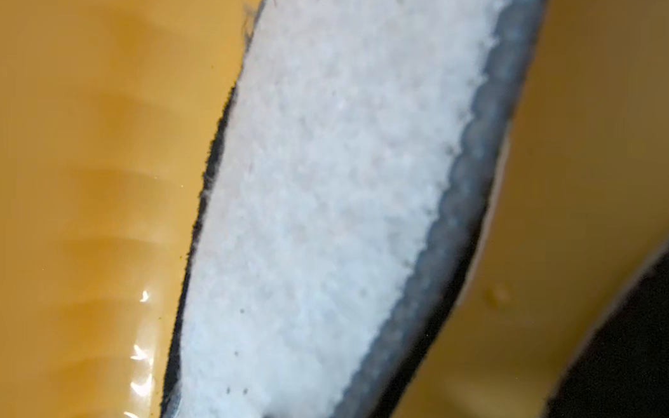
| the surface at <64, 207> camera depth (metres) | 0.12 |
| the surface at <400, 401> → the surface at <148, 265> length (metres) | 0.09 |
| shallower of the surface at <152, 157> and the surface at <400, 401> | surface at <400, 401> |
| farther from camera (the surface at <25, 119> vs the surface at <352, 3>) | surface at <25, 119> |
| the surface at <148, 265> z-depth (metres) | 0.14 |
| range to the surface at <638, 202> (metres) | 0.08 |
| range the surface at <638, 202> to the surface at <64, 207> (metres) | 0.14 |
